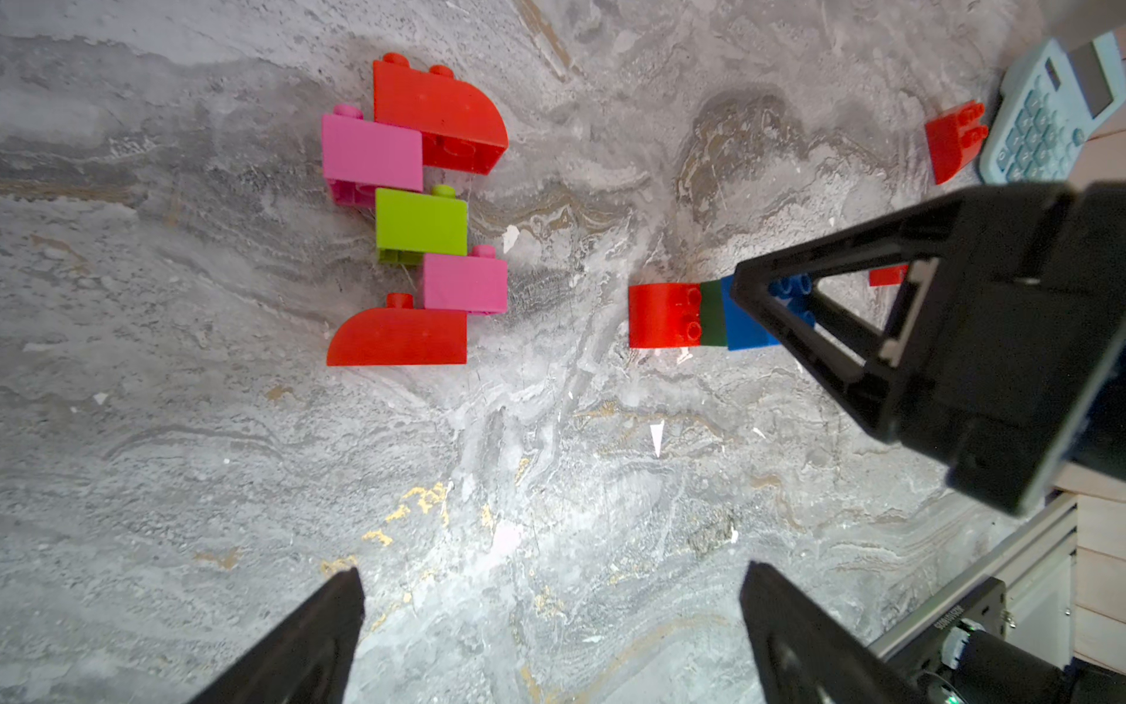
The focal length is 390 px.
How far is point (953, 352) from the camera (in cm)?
9.6
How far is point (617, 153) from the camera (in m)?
0.211
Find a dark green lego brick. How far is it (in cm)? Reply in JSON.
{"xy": [713, 338], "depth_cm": 20.3}
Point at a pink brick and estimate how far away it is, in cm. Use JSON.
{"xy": [373, 155], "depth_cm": 13.8}
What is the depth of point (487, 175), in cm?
18.5
